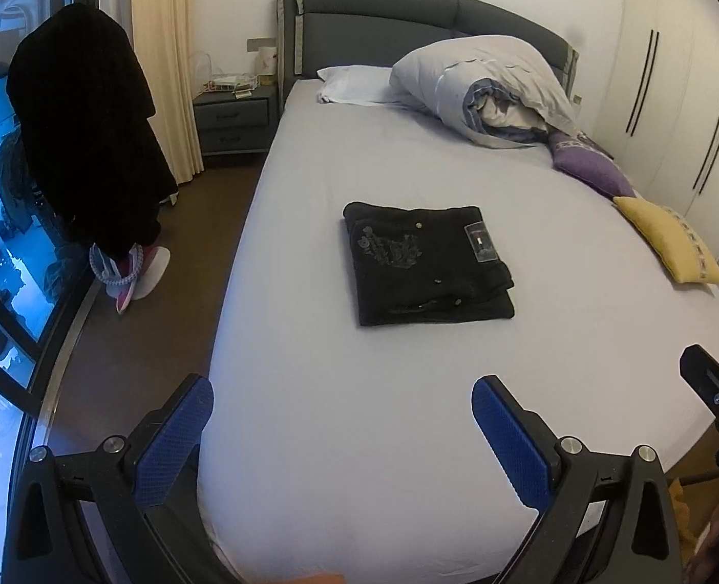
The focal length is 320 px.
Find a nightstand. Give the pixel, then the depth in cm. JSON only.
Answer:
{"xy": [231, 121], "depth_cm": 156.7}

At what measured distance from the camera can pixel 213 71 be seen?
153.4cm

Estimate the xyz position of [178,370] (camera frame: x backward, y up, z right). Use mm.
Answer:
(-938, -271, -617)

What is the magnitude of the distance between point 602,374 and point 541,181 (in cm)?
66.5

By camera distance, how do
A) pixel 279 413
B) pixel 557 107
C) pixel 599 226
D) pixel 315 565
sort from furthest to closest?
pixel 557 107 → pixel 599 226 → pixel 279 413 → pixel 315 565

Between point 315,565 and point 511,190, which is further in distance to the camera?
point 511,190

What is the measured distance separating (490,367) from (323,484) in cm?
22.8

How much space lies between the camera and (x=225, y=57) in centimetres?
148.5

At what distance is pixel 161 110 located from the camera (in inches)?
47.67

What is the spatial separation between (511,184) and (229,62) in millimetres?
1874

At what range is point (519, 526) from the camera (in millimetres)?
209

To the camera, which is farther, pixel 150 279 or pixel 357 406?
pixel 150 279

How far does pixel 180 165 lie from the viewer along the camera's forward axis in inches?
59.19

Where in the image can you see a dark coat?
(85, 126)

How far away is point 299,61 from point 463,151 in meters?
1.29

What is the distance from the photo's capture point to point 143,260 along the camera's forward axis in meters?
1.14

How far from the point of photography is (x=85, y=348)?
0.90m

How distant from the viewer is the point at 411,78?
1.00 metres

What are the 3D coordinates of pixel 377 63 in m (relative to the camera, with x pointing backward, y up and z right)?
(-1.529, 1.353, 0.121)
